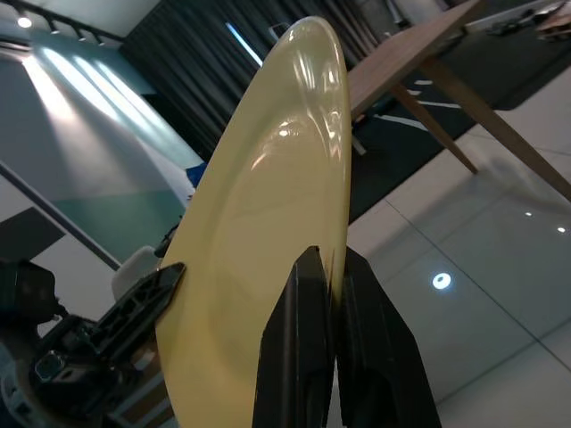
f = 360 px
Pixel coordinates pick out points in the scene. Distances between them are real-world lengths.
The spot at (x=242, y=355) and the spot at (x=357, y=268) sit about 9.0 centimeters from each other.
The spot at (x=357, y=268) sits 8.5 centimeters from the camera.
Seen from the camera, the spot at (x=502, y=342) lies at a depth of 85.1 centimeters.
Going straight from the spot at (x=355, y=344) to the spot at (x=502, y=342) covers 97.9 centimeters.
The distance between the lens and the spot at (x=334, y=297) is 8.2 centimeters.
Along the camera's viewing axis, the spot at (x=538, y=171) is 95.0 centimeters out.
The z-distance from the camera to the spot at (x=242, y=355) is 15.2 centimeters.
